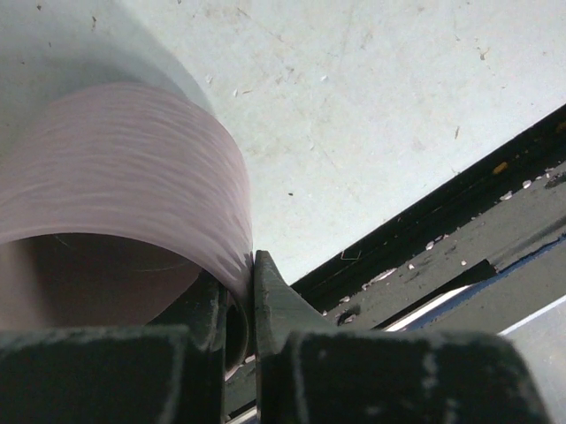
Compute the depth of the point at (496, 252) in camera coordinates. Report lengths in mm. The camera is 264 mm from the point at (496, 252).
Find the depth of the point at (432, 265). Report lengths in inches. Roughly 10.1 in from the viewpoint.
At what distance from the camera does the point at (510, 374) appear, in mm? Around 34 mm.
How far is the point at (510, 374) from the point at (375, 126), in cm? 17.7 cm or so.
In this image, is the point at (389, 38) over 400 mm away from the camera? No
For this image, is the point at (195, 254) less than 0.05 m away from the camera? No
